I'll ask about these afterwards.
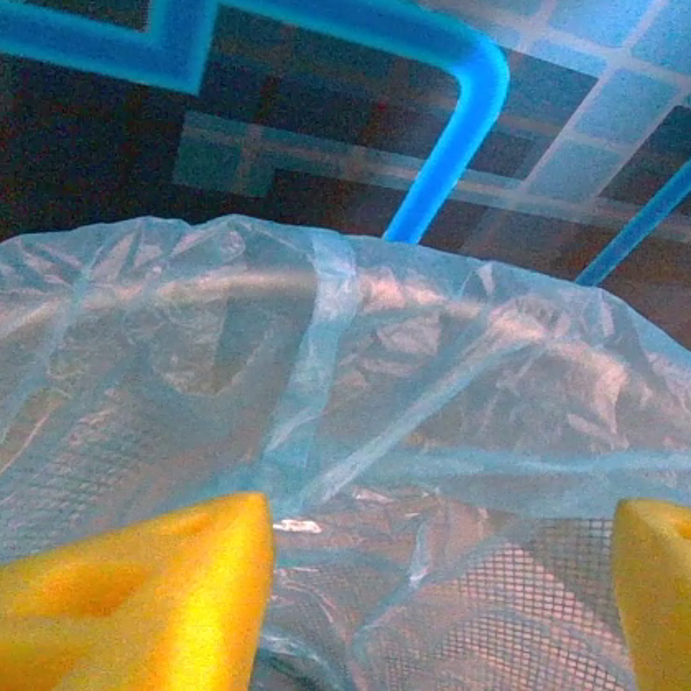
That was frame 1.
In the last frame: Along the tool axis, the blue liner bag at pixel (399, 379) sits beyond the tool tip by 4 cm.
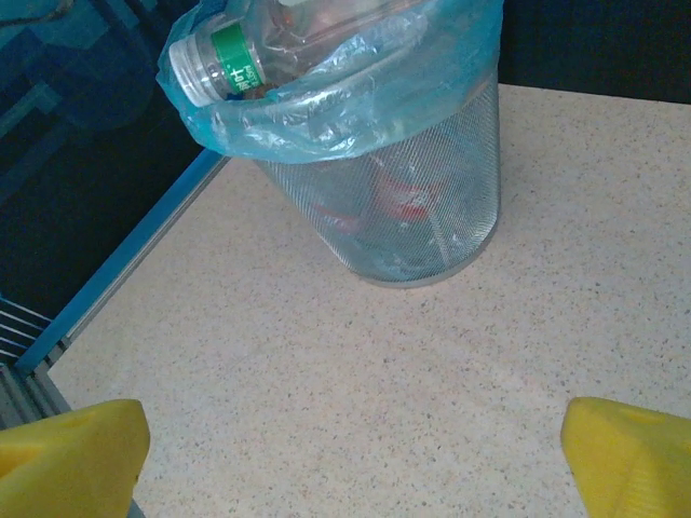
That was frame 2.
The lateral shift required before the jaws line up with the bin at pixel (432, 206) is 7 cm to the right.
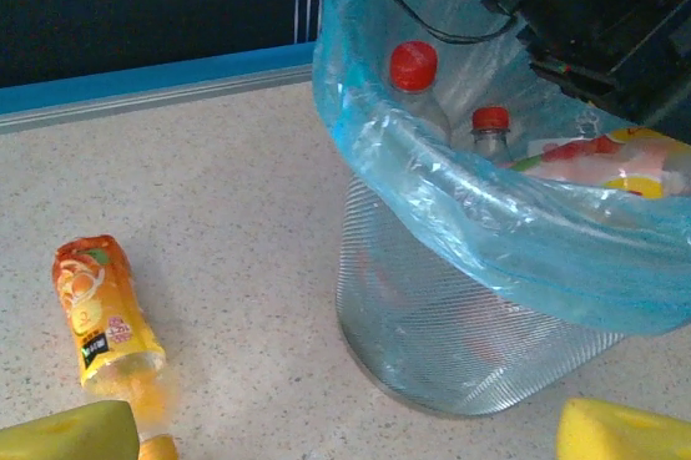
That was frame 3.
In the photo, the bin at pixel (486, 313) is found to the right of the gripper.
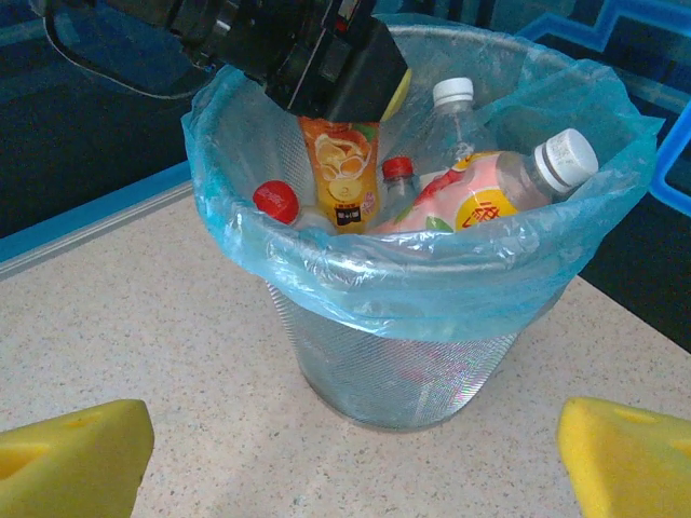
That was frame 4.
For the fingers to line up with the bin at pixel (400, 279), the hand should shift 2 cm to the right.
